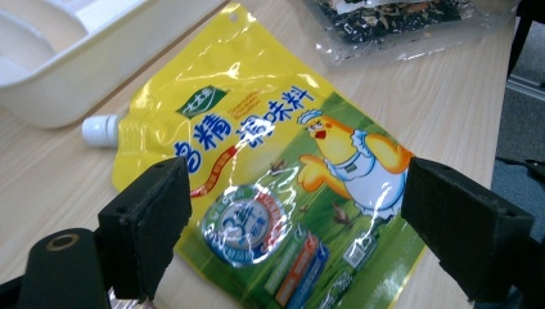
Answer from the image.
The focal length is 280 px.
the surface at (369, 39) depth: 0.234 m.
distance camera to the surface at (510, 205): 0.065 m.
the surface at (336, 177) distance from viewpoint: 0.155 m.
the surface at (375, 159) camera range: 0.163 m.
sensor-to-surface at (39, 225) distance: 0.159 m.
